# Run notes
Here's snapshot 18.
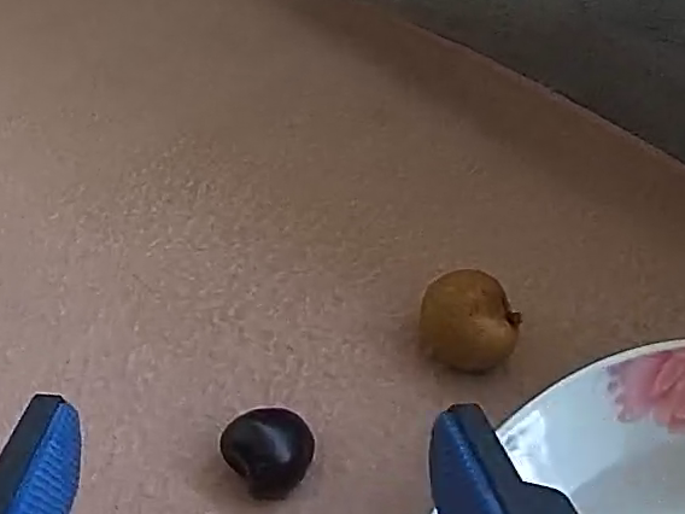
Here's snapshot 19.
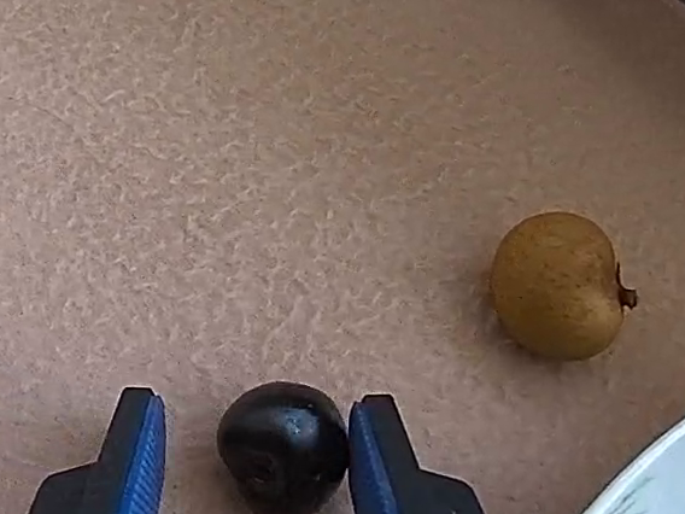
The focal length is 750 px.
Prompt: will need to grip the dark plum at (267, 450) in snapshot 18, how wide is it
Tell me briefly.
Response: 2.3 cm, roughly.

